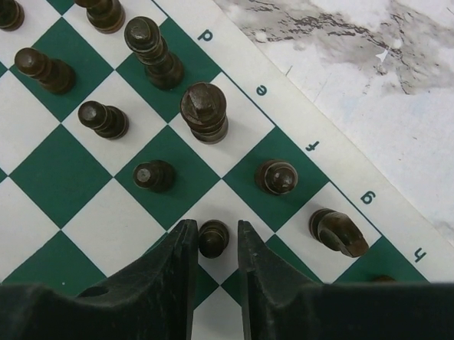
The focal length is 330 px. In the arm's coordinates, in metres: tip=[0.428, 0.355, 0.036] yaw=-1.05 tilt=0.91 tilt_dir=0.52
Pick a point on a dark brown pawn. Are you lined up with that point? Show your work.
Dark brown pawn: at (46, 69)
Going straight down, the gripper lands at: (216, 227)
Gap right in the image ~ -0.072 m
Gap up in the image ~ 0.070 m
Image right, in the arm's axes = (cos(yaw), sin(yaw)) = (cos(-1.05), sin(-1.05)) = (0.498, -0.867)
Image up, in the arm's axes = (-sin(yaw), cos(yaw)) = (0.867, 0.498)
Move = gap right * image right + gap up * image up = -0.072 * (0.498, -0.867) + 0.070 * (0.867, 0.498) = (0.025, 0.097) m
New position = tip + move = (0.428, 0.355) + (0.025, 0.097) = (0.453, 0.452) m
Distance to move = sqrt(0.025**2 + 0.097**2) = 0.100 m
Lined up (within 0.02 m)? 0.100 >= 0.02, so no
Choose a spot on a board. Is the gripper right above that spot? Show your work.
Board: at (28, 210)
Going straight down, the gripper lands at: (216, 227)
Gap right in the image ~ -0.092 m
Gap up in the image ~ 0.008 m
Image right, in the arm's axes = (cos(yaw), sin(yaw)) = (cos(-1.05), sin(-1.05)) = (0.498, -0.867)
Image up, in the arm's axes = (-sin(yaw), cos(yaw)) = (0.867, 0.498)
Move = gap right * image right + gap up * image up = -0.092 * (0.498, -0.867) + 0.008 * (0.867, 0.498) = (-0.039, 0.084) m
New position = tip + move = (0.428, 0.355) + (-0.039, 0.084) = (0.389, 0.439) m
Distance to move = sqrt((-0.039)**2 + 0.084**2) = 0.093 m
Lined up (within 0.02 m)? 0.093 >= 0.02, so no
